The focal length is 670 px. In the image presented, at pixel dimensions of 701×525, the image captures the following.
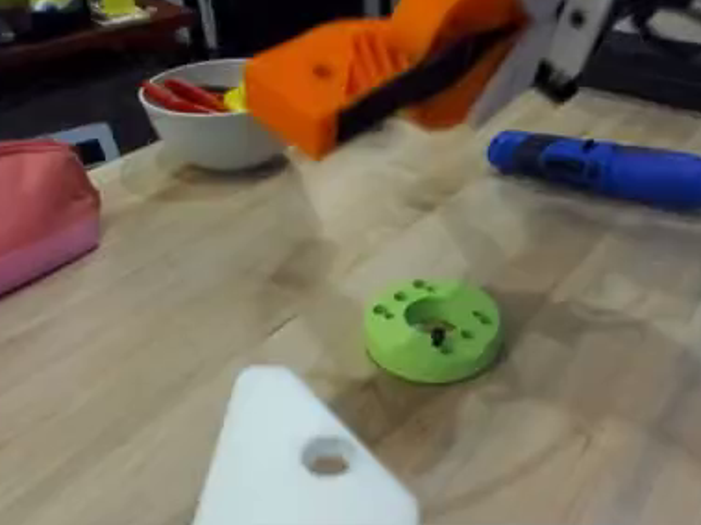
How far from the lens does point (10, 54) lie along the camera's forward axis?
1.38 meters

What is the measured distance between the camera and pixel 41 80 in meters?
3.57

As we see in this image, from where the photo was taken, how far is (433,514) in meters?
0.33

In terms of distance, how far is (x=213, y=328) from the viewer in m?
0.47

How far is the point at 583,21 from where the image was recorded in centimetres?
30.0

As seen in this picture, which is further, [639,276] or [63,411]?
[639,276]

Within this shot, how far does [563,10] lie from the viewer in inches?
11.85

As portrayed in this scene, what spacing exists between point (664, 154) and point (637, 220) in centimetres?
6.0

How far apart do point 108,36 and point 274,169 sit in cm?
101.2

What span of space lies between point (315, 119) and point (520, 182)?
1.381 feet

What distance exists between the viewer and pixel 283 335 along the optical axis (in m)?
0.45

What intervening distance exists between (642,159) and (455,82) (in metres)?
0.33

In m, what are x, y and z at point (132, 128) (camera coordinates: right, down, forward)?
(-0.913, -0.562, 2.969)

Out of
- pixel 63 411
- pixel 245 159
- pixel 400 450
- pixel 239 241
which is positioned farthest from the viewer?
pixel 245 159

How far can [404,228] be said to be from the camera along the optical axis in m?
0.56

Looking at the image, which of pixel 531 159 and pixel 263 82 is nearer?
pixel 263 82

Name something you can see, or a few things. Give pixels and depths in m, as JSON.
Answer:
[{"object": "screwdriver", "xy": [611, 165], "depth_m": 0.559}]

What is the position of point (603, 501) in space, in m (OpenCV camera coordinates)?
(0.128, 0.121, 0.326)
